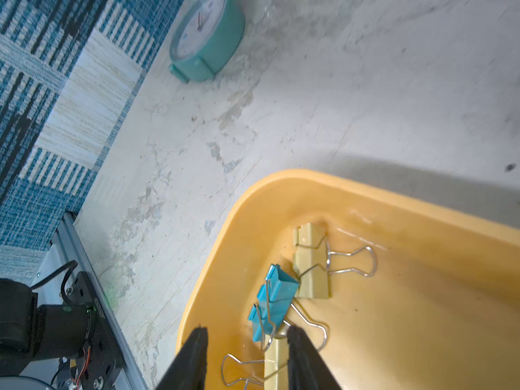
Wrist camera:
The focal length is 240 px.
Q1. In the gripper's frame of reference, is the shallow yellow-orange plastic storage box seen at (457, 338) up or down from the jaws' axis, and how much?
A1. down 3.3 centimeters

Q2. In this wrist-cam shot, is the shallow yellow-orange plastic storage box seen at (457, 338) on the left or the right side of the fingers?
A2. right

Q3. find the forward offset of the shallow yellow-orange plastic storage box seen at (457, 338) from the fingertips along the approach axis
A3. 2.7 centimeters

